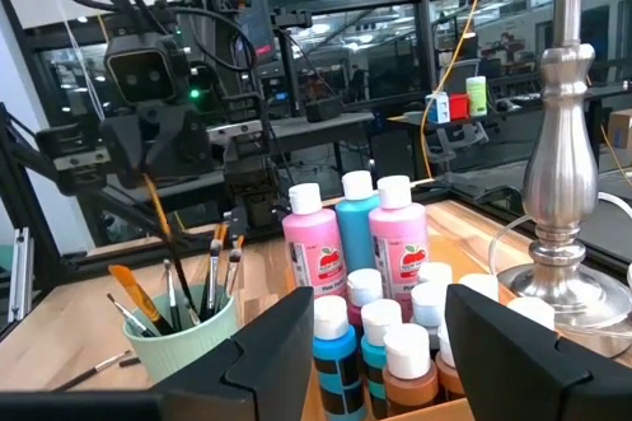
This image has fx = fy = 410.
### How far are the gripper fingertips from the cup at (187,337)? No need to be exact.
About 0.24 m from the cup at (187,337).

